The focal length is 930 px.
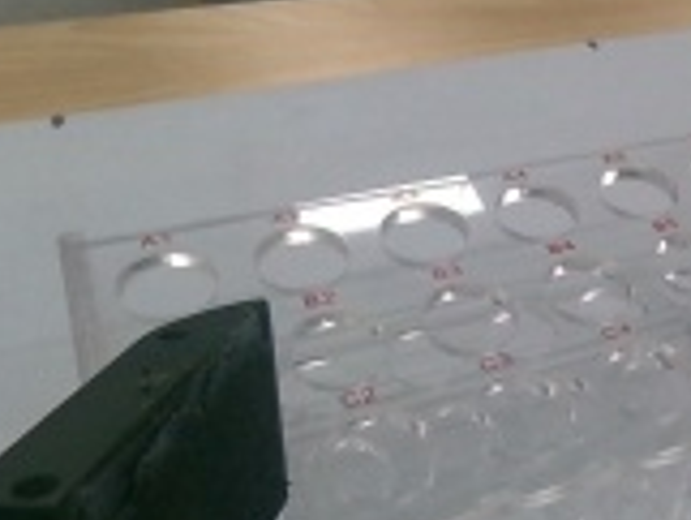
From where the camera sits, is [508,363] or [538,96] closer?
[508,363]

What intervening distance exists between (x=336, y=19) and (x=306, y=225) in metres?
0.265

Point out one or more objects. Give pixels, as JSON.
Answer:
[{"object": "clear rack", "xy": [517, 380]}]

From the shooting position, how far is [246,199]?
30.8 cm

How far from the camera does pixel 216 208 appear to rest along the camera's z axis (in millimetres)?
305

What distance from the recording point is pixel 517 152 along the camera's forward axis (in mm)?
323

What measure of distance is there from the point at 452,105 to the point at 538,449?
21.6 centimetres

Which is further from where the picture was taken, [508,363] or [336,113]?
[336,113]

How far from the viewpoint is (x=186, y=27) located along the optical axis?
1.406ft

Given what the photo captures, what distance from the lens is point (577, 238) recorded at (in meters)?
0.183

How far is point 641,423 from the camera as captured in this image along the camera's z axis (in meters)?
0.150

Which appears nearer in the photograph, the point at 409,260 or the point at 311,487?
the point at 311,487

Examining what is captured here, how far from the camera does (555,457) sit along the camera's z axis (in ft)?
0.480

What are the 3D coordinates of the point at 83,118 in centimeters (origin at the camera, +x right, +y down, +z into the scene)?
(-8.3, -4.6, 34.1)

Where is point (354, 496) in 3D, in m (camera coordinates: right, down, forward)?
(0.001, 0.036, 0.143)

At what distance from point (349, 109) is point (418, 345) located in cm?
19.2

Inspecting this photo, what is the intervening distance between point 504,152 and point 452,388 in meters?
0.180

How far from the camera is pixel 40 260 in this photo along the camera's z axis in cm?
29.0
